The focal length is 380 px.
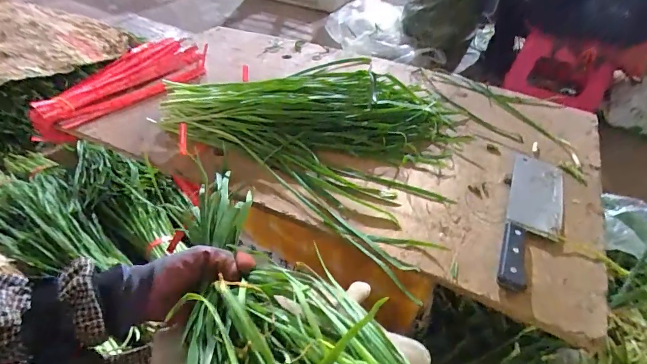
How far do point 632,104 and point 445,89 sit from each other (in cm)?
91.9

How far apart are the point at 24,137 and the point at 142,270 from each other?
0.974 metres

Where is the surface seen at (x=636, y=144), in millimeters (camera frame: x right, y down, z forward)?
(1197, -143, 1447)

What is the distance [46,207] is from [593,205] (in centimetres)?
106.3

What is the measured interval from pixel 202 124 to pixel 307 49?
0.400m

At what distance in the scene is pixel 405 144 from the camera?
615 millimetres

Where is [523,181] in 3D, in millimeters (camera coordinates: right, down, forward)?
(301, 0, 569)

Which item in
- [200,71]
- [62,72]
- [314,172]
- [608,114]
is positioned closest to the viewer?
[314,172]

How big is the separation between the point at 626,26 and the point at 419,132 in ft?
3.645

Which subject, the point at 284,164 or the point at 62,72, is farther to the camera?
the point at 62,72

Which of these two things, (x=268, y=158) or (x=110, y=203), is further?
(x=110, y=203)

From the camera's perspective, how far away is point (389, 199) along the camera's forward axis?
21.09 inches

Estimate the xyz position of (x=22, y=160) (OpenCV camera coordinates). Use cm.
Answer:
(-86.3, -6.2, 108.3)

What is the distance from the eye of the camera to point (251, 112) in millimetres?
607

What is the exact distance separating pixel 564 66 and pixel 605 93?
19.9cm

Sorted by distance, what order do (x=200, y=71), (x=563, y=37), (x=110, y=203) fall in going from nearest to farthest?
(x=200, y=71), (x=110, y=203), (x=563, y=37)

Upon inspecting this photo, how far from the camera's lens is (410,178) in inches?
22.44

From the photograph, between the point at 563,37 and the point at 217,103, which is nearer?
the point at 217,103

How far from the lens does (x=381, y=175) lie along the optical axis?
0.577m

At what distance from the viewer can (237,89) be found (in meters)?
0.627

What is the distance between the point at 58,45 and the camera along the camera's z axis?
1208 mm

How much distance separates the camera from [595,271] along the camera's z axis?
1.514 feet

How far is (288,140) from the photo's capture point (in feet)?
1.989
